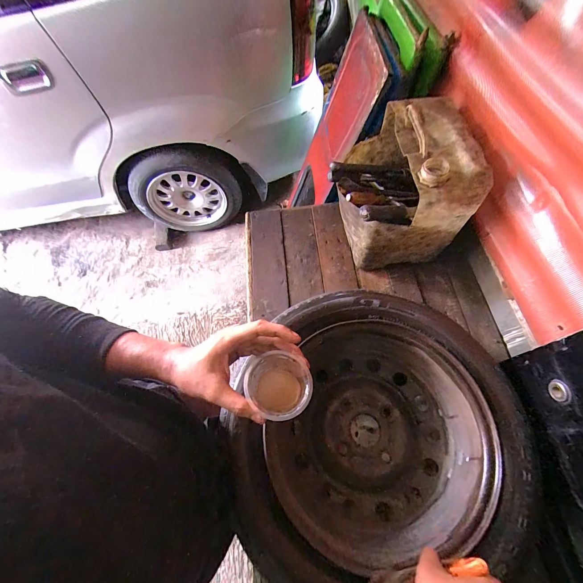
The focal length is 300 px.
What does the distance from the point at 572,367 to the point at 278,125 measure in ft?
4.41

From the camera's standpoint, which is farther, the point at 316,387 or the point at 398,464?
the point at 316,387

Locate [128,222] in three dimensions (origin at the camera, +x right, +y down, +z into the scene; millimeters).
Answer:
(-948, -401, 1737)

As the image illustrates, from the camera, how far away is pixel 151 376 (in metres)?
0.34

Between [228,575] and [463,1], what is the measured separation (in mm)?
1785

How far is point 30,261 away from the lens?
166.8 cm

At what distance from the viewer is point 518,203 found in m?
0.60

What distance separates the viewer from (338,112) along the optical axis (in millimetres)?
1006

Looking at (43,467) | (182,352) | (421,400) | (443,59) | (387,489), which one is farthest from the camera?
(443,59)

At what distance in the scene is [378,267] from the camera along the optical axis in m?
0.82

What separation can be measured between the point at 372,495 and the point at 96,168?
1.62m

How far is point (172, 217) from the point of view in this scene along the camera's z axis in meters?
1.70

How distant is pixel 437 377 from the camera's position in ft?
1.96

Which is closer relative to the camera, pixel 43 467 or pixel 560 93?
pixel 43 467

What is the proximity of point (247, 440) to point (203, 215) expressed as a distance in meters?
1.47

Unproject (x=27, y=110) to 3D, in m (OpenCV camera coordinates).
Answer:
(-1.010, -0.694, 1.143)

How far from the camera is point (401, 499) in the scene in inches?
22.04

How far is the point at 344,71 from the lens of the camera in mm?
913

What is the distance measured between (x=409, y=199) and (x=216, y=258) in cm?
121.1

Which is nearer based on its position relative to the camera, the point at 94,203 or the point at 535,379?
the point at 535,379

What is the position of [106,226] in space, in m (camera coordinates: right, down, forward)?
(-1.102, -0.387, 1.781)

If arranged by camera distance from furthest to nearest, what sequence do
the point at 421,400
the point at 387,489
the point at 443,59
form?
the point at 443,59
the point at 421,400
the point at 387,489

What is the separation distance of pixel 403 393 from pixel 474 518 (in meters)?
0.23
